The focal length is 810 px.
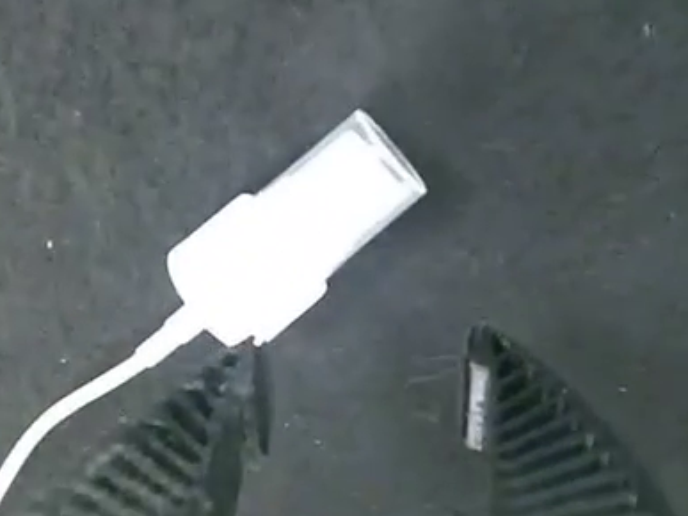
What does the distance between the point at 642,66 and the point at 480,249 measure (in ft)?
0.136

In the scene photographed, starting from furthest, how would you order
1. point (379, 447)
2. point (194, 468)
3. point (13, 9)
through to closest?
point (379, 447) → point (13, 9) → point (194, 468)

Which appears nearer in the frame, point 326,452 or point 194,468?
point 194,468

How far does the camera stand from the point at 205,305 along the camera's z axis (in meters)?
0.141

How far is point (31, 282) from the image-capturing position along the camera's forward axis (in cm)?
15.3

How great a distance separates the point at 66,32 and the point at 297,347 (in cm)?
7.0

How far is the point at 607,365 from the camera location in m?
0.159

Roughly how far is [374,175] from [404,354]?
0.041 meters

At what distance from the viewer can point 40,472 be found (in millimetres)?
170

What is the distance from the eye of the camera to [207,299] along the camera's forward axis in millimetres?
141

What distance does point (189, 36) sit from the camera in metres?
0.134

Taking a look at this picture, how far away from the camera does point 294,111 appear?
13.9 centimetres

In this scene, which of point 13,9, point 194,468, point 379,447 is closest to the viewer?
point 194,468

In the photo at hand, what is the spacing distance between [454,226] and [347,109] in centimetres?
2.9

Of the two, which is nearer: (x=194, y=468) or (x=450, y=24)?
(x=194, y=468)

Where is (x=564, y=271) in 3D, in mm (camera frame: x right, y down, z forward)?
(41, 2, 151)

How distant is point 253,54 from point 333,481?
3.54 inches

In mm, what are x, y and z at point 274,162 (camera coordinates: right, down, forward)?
(-12, -17, 143)

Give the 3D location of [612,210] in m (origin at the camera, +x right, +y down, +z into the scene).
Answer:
(0.048, -0.008, 0.146)

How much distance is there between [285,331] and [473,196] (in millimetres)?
45

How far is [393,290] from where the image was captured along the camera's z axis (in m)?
0.153

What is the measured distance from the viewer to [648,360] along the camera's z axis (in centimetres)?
15.8
